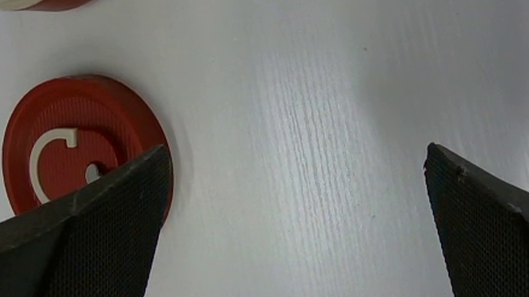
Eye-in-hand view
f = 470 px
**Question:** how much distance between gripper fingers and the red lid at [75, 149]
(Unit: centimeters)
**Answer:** 18.0

